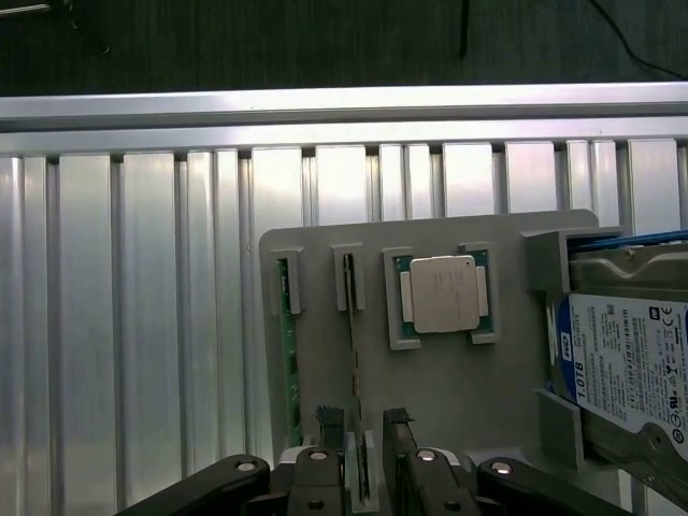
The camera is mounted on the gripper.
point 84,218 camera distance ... 25.8 cm
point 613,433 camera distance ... 19.5 cm
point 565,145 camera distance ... 27.0 cm
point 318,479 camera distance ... 9.5 cm
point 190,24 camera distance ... 111.4 cm
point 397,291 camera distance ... 24.5 cm
